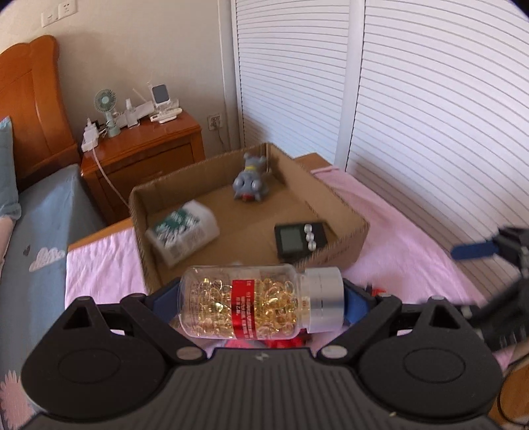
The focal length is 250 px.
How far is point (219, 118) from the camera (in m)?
1.28
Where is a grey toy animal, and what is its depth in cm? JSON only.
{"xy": [248, 185], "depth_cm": 38.4}
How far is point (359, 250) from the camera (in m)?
0.29
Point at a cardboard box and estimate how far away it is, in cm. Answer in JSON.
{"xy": [298, 197], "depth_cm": 40.0}
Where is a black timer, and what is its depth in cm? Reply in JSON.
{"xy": [296, 240], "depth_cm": 32.5}
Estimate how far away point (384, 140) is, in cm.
55.3
